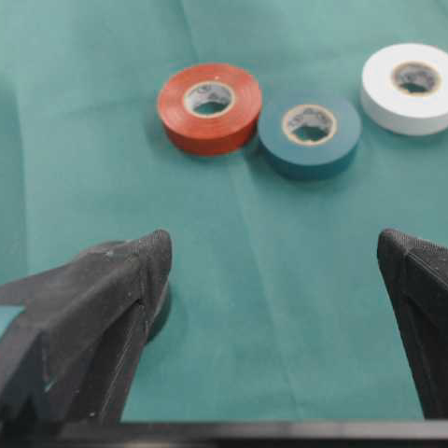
Width of the teal tape roll at (309, 130) please. Report lengths in meters. Leave out the unit.
Answer:
0.067
What's the depth of the teal tape roll at (309, 130) in this frame? Report lengths in meters. Leave out the unit.
Answer:
0.433
how far away is the teal tape roll at (309, 130) from the white roll at (415, 86)
Report lengths in meters. Leave out the unit.
Answer:
0.094
